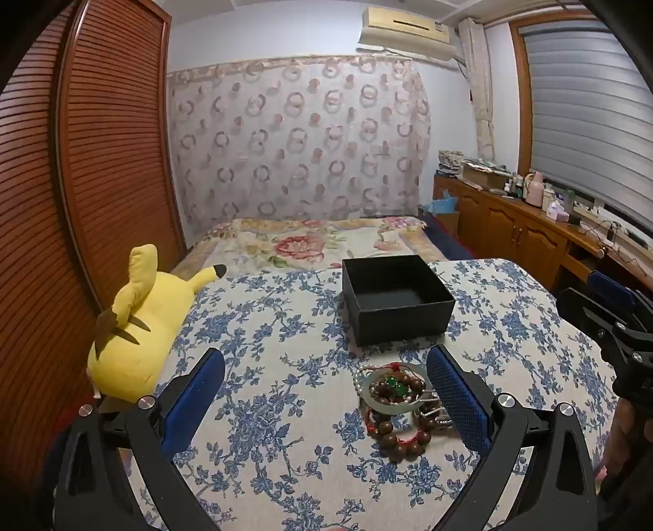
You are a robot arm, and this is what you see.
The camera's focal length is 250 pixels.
Work out which of the yellow plush toy at <138, 327> and the spot at pixel <505, 130> is closer to the camera. yellow plush toy at <138, 327>
Work out which of the wooden sideboard at <522, 221> and the spot at pixel <494, 253> is closer to the camera. wooden sideboard at <522, 221>
Work out which of the spot at pixel <438, 132> and the bed at <309, 241> is closer to the camera. bed at <309, 241>
Work out which of the spot at pixel <480, 157> and the spot at pixel <392, 455> is closer to the camera. spot at pixel <392, 455>
For the log: distance between the yellow plush toy at <138, 327> and the bed at <309, 241> (metres)? 0.97
